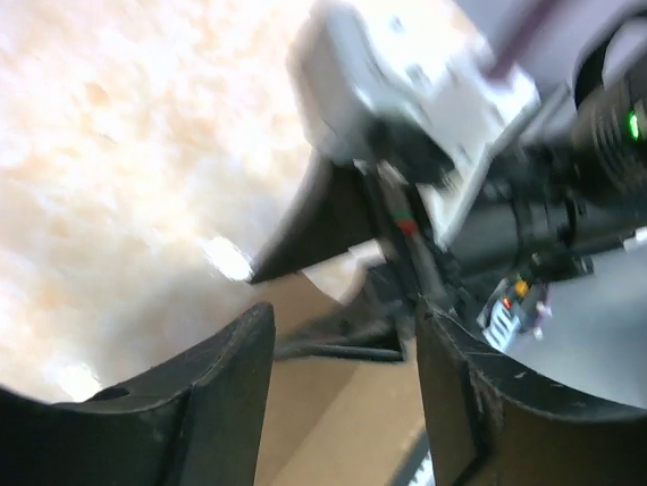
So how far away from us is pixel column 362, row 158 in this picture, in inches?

It's 4.8 inches away.

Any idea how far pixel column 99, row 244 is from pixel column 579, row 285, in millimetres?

Around 514 millimetres, point to point.

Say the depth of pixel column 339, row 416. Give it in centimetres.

It's about 25.4 centimetres away.

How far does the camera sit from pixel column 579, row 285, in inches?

It's roughly 20.5 inches from the lens.

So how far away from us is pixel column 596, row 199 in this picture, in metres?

Its depth is about 0.155 metres.

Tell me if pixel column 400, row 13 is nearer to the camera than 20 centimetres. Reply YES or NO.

NO

